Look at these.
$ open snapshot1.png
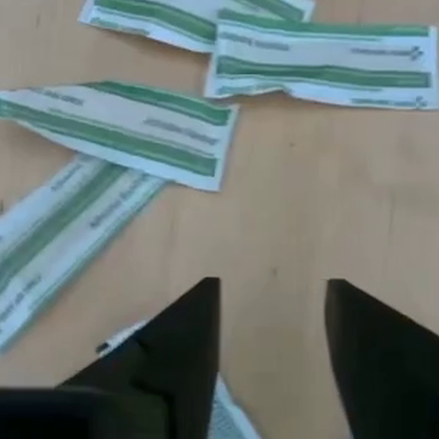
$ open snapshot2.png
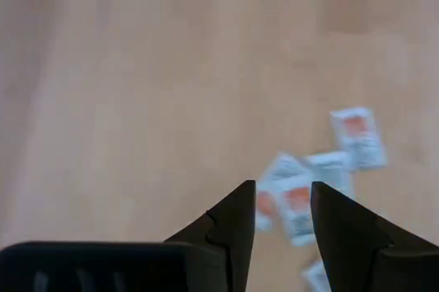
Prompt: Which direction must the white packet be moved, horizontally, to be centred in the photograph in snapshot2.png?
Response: left

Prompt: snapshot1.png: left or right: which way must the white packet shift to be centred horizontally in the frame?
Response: left

